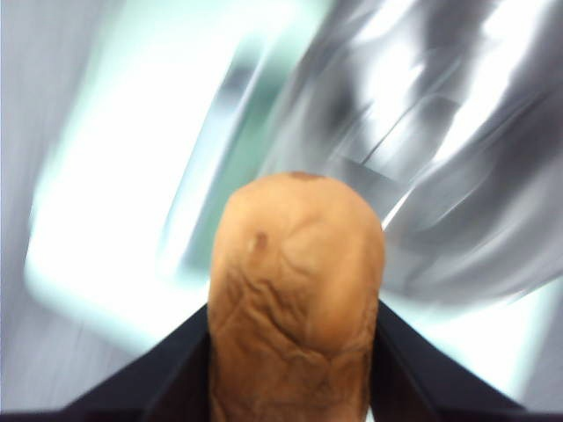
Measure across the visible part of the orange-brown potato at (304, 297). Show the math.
Actual size ~ 3.9 cm
Edges: (208, 297), (376, 297)
Apparent size = 376 - 208 = 168 px
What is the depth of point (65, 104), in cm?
41.3
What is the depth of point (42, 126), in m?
0.42
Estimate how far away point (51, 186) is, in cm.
29.6
